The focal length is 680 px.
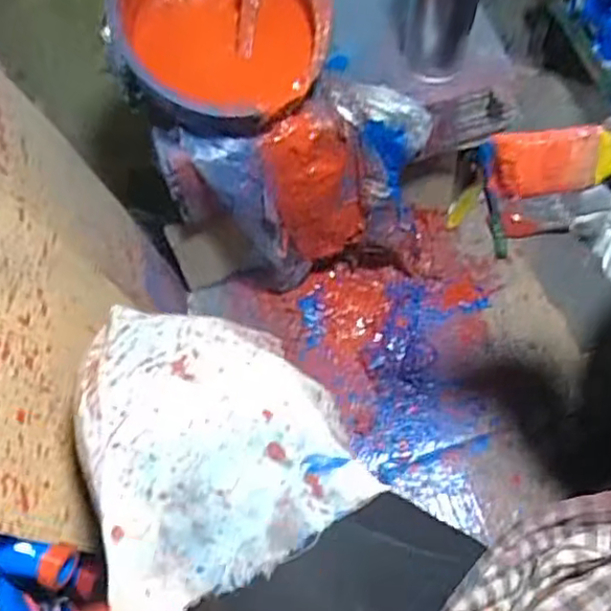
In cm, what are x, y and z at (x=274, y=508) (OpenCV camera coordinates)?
(-1.9, 12.4, 40.3)

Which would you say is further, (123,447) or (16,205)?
(16,205)

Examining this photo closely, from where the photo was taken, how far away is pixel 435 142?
80.1cm

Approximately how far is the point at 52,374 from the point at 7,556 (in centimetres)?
14.4

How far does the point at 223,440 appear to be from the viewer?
407mm

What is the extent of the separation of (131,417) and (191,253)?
486mm

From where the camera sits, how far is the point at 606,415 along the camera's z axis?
2.670ft

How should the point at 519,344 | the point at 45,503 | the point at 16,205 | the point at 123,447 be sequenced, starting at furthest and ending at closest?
the point at 519,344, the point at 16,205, the point at 45,503, the point at 123,447

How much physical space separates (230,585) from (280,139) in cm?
46.5

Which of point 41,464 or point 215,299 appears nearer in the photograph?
point 41,464

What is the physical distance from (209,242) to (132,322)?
0.421m

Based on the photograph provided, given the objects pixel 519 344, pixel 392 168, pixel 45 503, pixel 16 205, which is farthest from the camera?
pixel 519 344

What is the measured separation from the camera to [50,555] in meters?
0.461

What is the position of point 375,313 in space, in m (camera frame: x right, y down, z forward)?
(0.092, 0.014, 0.912)

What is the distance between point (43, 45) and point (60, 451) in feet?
3.902

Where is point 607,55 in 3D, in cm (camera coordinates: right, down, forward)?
(40.5, -32.8, 96.2)

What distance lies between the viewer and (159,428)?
40.3cm

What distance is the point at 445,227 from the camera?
98.4 cm

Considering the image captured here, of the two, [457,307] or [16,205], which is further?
[457,307]

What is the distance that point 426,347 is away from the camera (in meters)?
0.880

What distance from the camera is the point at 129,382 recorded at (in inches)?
16.33

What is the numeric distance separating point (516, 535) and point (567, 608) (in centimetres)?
8.8

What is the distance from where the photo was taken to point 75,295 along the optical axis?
609 mm
